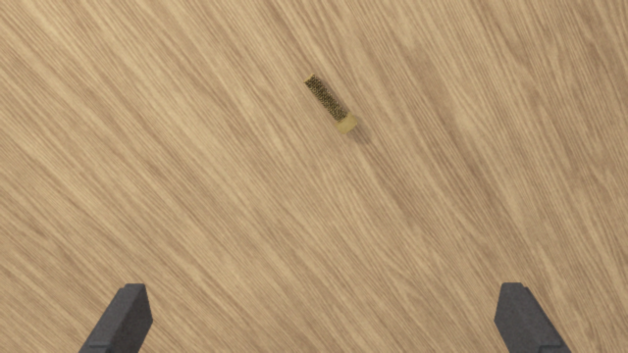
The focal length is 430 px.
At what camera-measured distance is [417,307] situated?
1.287 ft

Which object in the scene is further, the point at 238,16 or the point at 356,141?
the point at 356,141

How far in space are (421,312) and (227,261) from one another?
18.2 centimetres

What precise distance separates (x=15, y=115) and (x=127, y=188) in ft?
0.316

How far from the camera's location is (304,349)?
418 mm

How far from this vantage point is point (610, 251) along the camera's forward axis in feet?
1.187

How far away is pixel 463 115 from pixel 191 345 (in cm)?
32.8

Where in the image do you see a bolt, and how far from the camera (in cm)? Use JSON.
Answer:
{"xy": [332, 105], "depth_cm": 30.4}

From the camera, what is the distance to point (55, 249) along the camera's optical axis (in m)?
0.376

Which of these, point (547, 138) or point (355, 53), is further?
point (547, 138)

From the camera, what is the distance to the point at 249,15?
0.291 metres

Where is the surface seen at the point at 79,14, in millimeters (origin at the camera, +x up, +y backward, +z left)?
(111, -294, 160)

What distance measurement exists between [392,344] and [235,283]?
0.161 meters

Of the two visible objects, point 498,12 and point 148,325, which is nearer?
point 148,325

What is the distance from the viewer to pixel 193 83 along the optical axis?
312 millimetres

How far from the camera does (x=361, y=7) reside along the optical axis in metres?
0.287

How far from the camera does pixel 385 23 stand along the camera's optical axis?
0.291 m

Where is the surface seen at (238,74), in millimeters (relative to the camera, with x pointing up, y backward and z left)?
(73, -308, 54)
